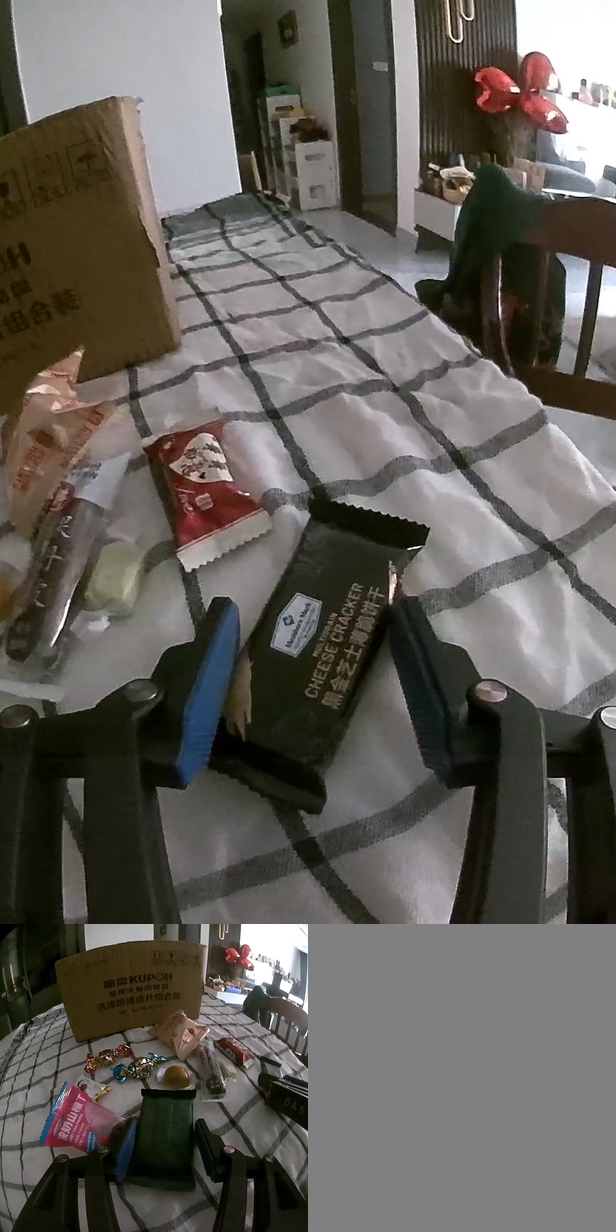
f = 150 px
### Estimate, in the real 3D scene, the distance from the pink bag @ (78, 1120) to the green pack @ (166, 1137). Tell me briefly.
Estimated: 7.2 centimeters.

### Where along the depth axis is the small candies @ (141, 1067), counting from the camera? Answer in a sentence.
Its depth is about 15.9 centimeters.

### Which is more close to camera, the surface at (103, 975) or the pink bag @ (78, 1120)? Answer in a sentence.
The pink bag @ (78, 1120) is nearer the lens.

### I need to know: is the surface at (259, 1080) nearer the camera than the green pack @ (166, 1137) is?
no

